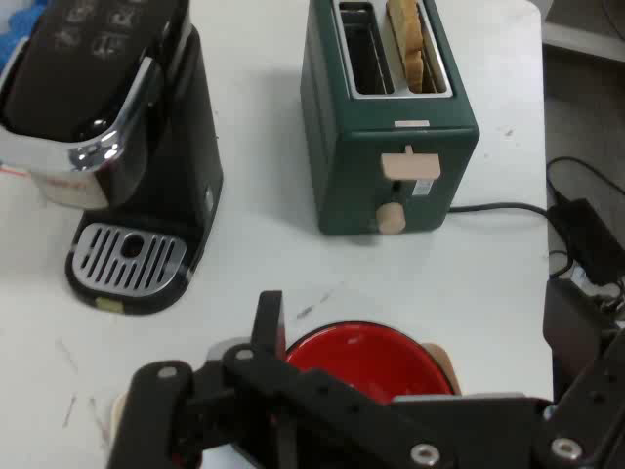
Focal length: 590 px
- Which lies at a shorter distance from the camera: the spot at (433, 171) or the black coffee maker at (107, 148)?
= black coffee maker at (107, 148)
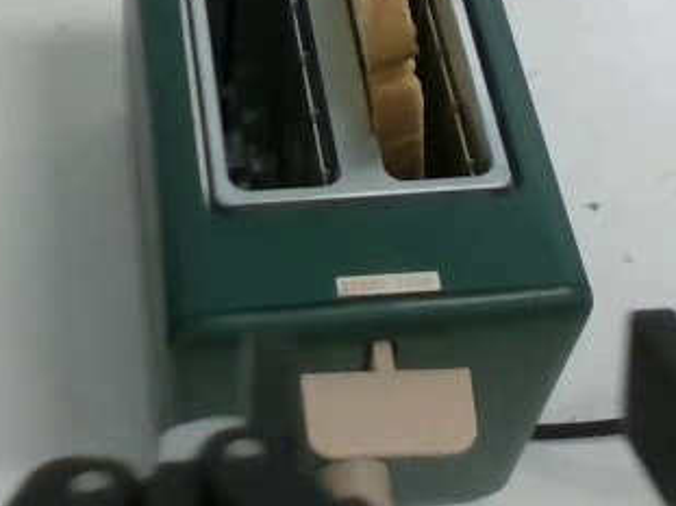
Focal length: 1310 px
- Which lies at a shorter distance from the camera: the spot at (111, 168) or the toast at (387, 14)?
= toast at (387, 14)
